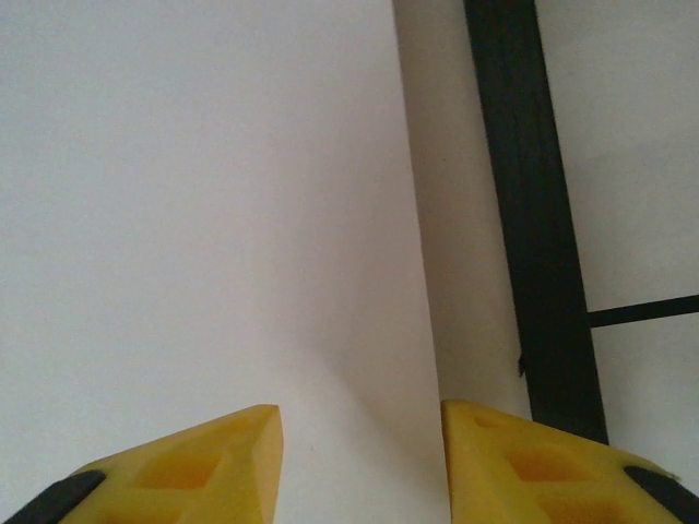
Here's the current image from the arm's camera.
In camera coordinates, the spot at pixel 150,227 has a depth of 169 mm.
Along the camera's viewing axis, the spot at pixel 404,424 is 99 mm out.
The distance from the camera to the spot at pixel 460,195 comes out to 117 mm.
